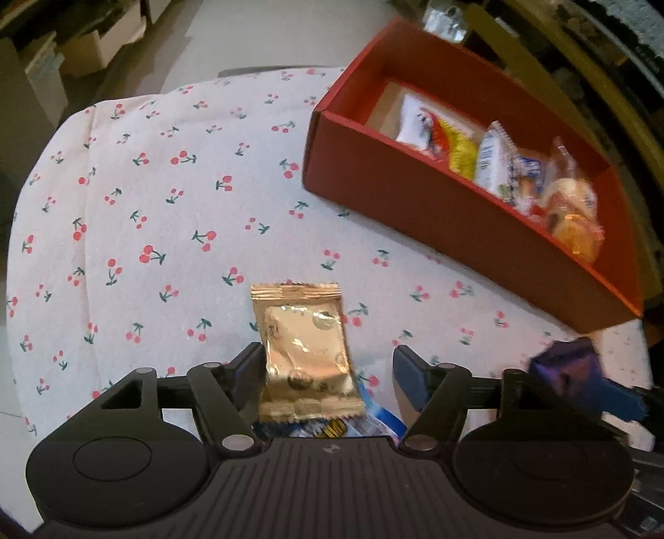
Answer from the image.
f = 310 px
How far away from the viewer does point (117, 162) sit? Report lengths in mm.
176 mm
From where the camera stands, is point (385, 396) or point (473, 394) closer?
point (473, 394)
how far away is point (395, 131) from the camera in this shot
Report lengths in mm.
237 mm
